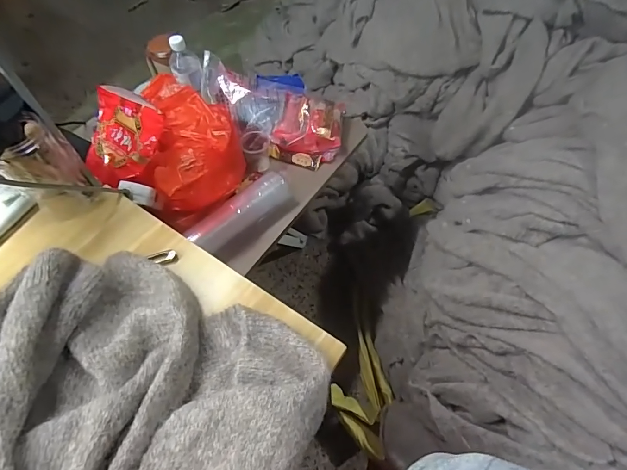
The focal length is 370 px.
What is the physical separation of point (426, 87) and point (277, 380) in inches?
43.02

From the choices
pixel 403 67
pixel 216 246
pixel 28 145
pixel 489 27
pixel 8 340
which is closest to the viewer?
pixel 8 340

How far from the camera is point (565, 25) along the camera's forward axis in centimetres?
102.5

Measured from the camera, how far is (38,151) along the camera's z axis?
0.514m

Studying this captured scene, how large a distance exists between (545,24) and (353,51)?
23.39 inches

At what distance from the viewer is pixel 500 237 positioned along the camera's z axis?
79.0 centimetres

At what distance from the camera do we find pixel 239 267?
2.407 feet

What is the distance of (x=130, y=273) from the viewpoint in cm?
51.3

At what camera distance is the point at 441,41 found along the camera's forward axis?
1.149 metres

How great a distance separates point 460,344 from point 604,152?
1.560 feet

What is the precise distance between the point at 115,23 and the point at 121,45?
0.489ft

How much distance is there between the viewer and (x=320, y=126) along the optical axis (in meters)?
0.846

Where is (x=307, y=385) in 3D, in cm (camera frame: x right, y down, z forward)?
(-0.6, 15.9, 39.2)

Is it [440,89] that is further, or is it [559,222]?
[440,89]

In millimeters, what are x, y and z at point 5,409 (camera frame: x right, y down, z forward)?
(-310, 176, 373)

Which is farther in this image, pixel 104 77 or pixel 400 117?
pixel 104 77

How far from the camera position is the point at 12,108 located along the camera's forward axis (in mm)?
491

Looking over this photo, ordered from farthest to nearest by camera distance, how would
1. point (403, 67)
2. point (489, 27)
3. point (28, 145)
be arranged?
point (403, 67) > point (489, 27) > point (28, 145)

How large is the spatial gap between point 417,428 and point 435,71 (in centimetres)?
102.4

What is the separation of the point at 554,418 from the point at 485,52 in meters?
0.952

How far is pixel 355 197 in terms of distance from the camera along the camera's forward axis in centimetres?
133.0

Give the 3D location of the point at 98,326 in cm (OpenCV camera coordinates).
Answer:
(-26.7, 11.4, 46.1)

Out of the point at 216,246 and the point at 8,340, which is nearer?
the point at 8,340
